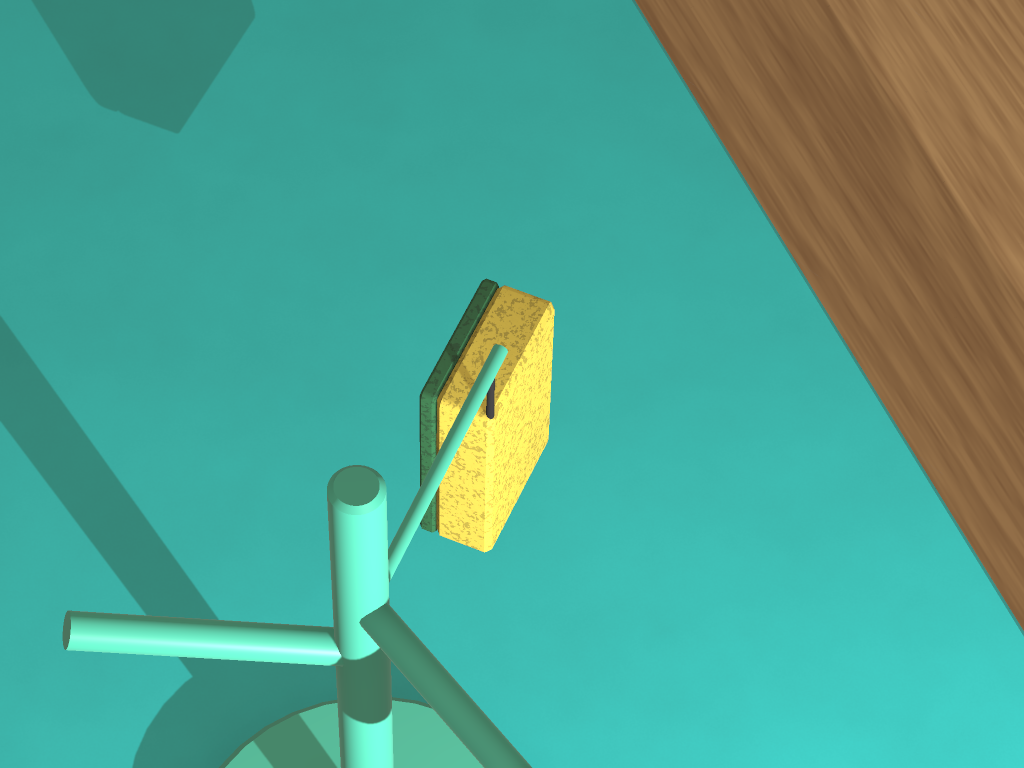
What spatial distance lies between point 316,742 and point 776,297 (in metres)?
0.275

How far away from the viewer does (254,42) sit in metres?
1.525

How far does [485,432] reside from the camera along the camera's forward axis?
1238 mm

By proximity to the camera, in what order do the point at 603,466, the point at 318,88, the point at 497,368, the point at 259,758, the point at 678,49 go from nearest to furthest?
the point at 497,368 < the point at 259,758 < the point at 603,466 < the point at 318,88 < the point at 678,49

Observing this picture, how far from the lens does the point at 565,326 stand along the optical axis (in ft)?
4.741

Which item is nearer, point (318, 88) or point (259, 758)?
point (259, 758)

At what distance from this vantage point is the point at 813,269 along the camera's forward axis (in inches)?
87.34

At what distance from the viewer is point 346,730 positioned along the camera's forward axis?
3.960 ft

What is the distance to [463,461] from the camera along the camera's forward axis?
1.259 meters

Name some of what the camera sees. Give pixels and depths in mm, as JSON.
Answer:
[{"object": "sponge", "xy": [487, 441], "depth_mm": 1243}]

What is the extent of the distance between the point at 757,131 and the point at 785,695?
0.967 meters

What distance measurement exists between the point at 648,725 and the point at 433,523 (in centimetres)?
11.8

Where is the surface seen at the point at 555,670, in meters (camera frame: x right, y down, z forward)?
(0.016, 0.107, 1.357)

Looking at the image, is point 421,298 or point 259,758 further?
point 421,298

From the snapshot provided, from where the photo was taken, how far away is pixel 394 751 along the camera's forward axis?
4.332 feet

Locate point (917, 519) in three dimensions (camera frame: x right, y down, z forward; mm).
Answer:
(155, 52, 1396)

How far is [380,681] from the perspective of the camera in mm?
1180

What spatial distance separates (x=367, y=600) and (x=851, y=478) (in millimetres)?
326
